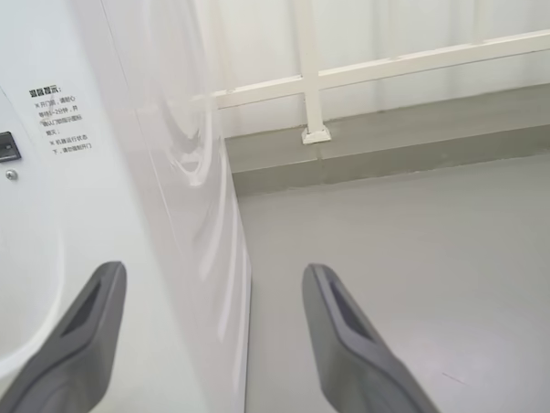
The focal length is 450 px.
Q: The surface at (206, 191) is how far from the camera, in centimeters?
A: 57.0 cm
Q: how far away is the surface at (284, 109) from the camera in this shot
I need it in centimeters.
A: 135.4 cm
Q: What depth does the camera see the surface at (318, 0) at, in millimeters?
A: 1212 mm
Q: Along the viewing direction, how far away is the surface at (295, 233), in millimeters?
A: 1039 mm
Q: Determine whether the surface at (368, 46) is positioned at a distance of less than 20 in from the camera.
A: no
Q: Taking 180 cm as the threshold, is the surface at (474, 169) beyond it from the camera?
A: no
